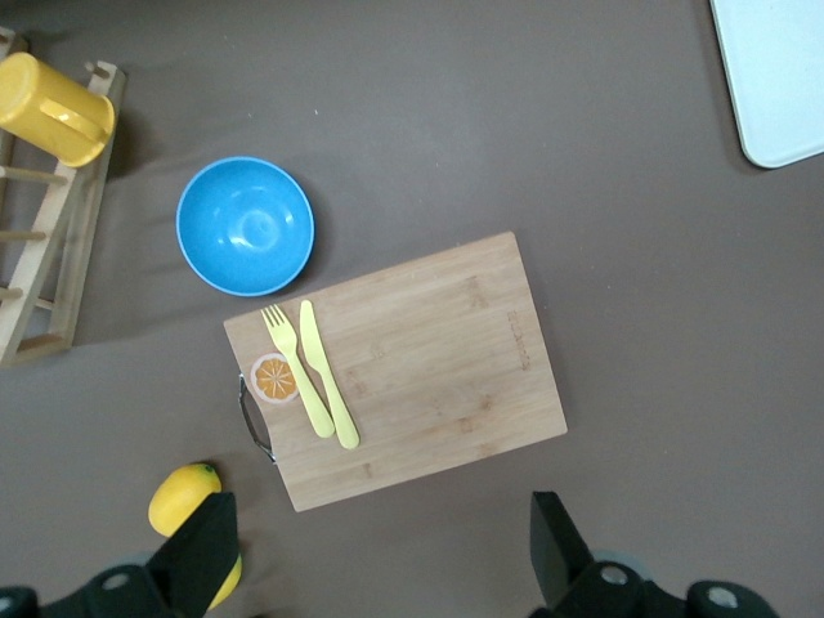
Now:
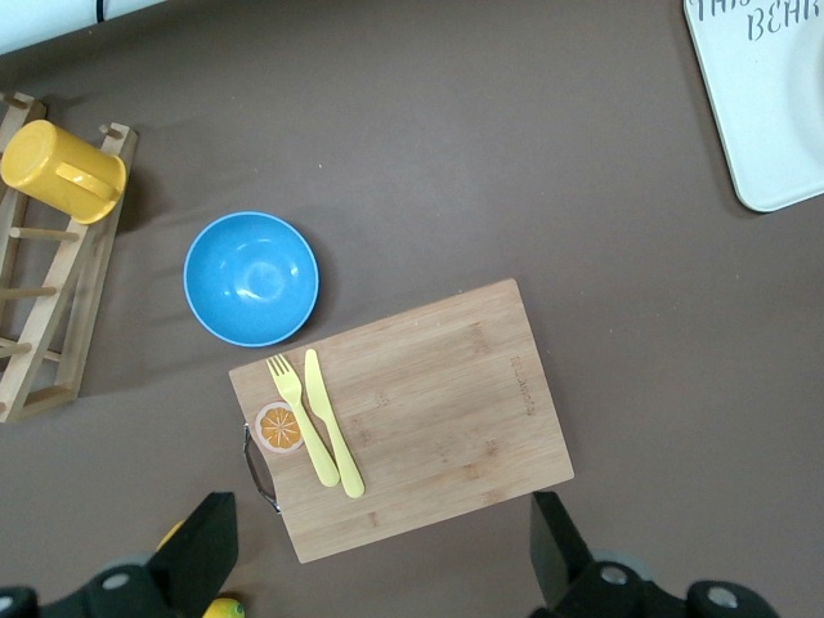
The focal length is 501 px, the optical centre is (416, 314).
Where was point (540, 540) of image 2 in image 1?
on the gripper
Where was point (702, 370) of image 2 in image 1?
[698, 328]
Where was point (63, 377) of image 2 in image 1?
[56, 326]
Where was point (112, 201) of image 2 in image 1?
[101, 143]
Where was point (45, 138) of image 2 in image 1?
[27, 72]
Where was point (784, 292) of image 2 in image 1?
[785, 251]
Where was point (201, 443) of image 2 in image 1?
[196, 393]
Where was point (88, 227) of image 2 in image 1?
[76, 170]
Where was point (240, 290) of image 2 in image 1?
[234, 238]
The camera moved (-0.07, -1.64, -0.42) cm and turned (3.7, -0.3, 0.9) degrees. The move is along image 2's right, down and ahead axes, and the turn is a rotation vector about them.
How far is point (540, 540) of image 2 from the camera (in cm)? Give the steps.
In image 1: it moves with the camera, so can't triangulate
Estimated depth ≈ 13.7 cm
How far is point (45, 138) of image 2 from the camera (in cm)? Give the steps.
In image 1: (27, 72)
Lens distortion: small
Corrected for the turn = (27, 72) rotated by (-3.7, 0.3, -0.9) degrees = (39, 117)
Shift in y = 117 - 138 = -21 px
Pixels from centre = 117 - 314 = -197 px
Depth = (focal length × move down - pixels from centre × move ahead) / shift = (501 × (-1.64) - (-197) × (-0.42)) / (-21) = (-821.64 - 82.74) / (-21) = -904.38 / (-21) = 43.1 cm
